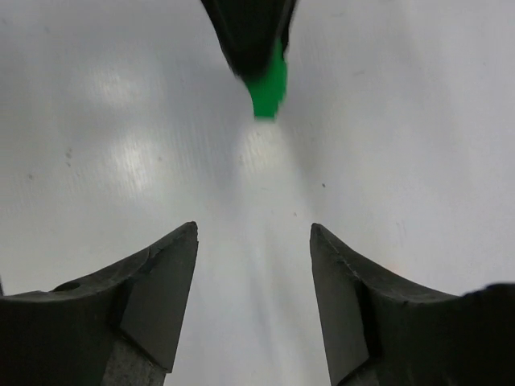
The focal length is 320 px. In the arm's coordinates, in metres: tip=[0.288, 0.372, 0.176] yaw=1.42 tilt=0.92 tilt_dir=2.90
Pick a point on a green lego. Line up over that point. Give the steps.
Green lego: at (268, 88)
Where the gripper would land: (240, 216)
Offset right in the picture ≈ 0.006 m
Offset up in the picture ≈ 0.063 m
Picture right, in the arm's axes = (cos(yaw), sin(yaw)) = (cos(1.42), sin(1.42)) = (0.150, 0.989)
Picture up, in the arm's axes = (-sin(yaw), cos(yaw)) = (-0.989, 0.150)
Move = offset right × picture right + offset up × picture up = 0.006 × (0.150, 0.989) + 0.063 × (-0.989, 0.150) = (-0.061, 0.015) m
Goal = tip + move = (0.288, 0.372) + (-0.061, 0.015) = (0.227, 0.387) m
Length of the move = √((-0.061)² + 0.015²) = 0.063 m
Lined up to begin with (within 0.02 m)? 0.063 ≥ 0.02, so no
